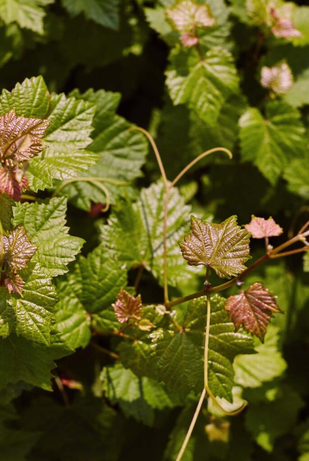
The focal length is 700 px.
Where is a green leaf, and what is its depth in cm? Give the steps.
Location: (109, 153)
Edge pixels: (102, 202), (117, 93)
Apparent size = √((117 − 102)² + (202 − 93)²) = 110 px
Actual size ≈ 9.0 cm
Depth = focal length × actual size / apparent size = 700 × 9.0 / 110 = 57.3 cm
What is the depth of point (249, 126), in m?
0.642
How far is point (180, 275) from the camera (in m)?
0.536
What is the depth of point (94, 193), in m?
0.550
